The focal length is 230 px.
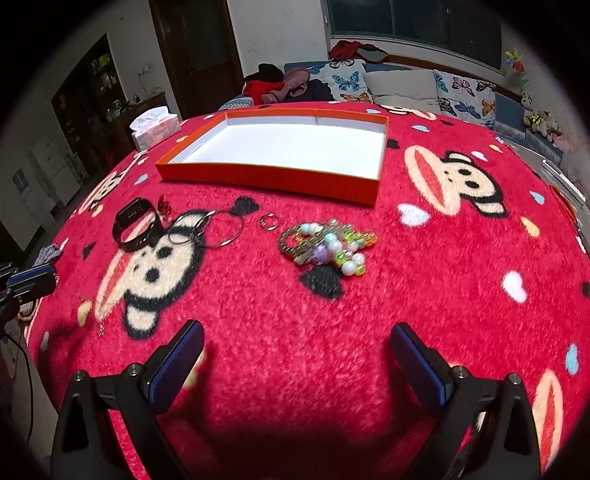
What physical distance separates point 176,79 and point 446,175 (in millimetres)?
2655

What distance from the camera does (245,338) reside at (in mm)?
133

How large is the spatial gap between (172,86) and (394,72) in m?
2.19

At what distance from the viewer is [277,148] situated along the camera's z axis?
286mm

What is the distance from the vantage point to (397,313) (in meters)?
0.13

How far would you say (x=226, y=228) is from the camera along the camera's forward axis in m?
0.20

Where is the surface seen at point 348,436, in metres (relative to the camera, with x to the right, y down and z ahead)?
(0.028, 0.096, 0.089)

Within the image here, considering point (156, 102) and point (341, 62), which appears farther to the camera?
point (156, 102)

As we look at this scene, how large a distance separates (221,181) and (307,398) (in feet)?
0.77

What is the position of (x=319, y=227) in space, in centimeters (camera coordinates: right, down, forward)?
(1.8, -2.1, 17.1)

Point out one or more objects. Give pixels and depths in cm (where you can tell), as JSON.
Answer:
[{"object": "black wristband", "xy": [135, 225], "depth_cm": 23.0}, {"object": "small ring", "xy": [268, 222]}, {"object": "tissue box", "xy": [155, 127], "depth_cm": 40.8}]

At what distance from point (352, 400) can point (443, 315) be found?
0.263ft

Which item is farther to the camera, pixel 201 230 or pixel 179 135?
pixel 179 135

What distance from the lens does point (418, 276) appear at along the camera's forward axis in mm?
145

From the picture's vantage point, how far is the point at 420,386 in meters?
0.07

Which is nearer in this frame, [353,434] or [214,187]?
[353,434]

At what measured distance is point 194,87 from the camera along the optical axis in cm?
174.8

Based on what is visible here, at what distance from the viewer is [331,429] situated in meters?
0.09
